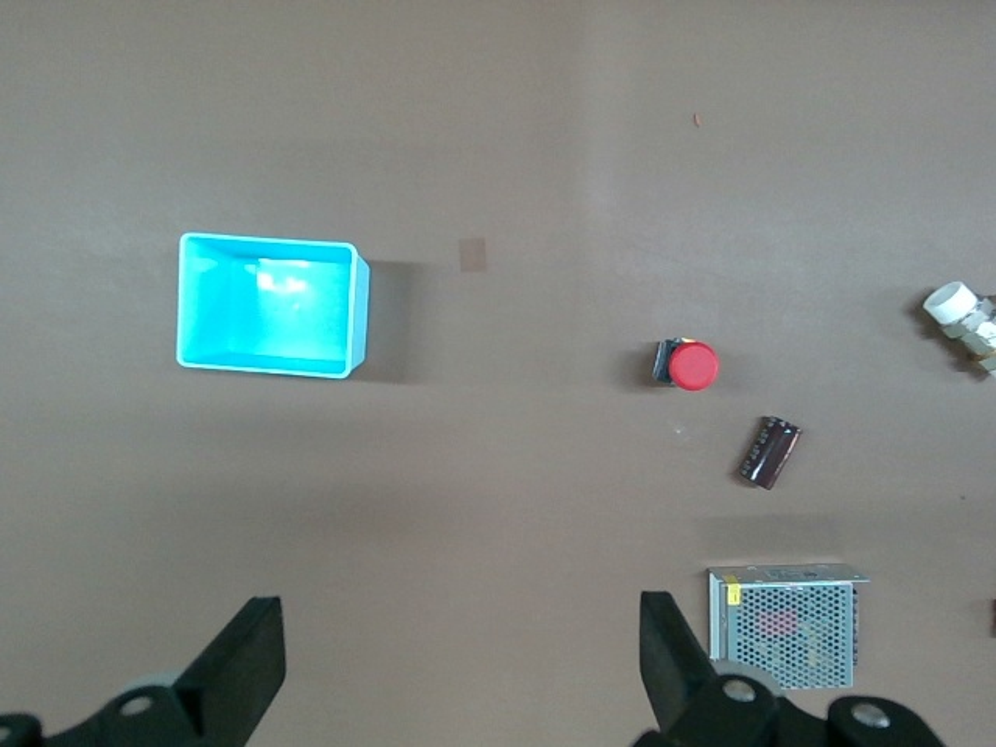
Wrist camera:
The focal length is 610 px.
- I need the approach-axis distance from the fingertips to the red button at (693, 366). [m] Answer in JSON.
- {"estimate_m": 0.312}
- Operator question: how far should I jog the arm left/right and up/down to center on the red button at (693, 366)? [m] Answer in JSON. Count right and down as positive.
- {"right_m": 0.158, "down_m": -0.046}
